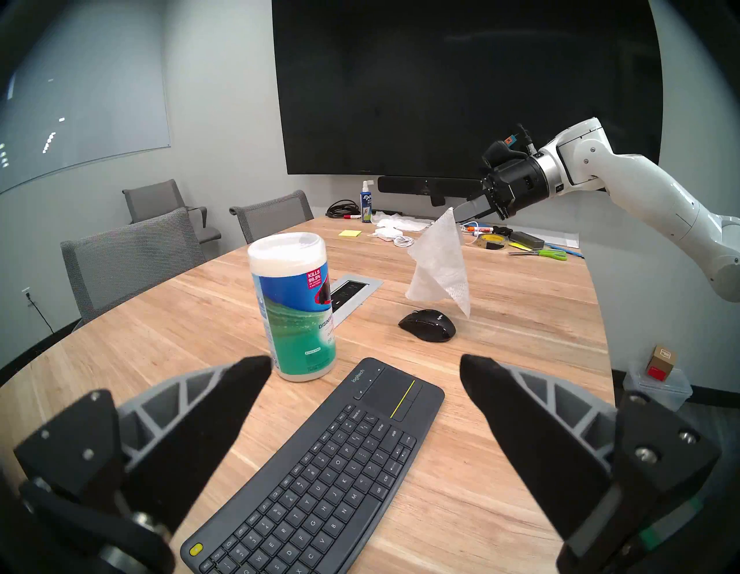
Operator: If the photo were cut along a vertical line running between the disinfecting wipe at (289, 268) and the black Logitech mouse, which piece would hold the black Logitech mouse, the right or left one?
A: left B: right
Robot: B
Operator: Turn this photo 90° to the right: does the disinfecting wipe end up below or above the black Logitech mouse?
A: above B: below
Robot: A
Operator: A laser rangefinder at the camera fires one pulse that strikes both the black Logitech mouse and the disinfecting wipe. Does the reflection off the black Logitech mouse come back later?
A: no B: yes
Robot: B
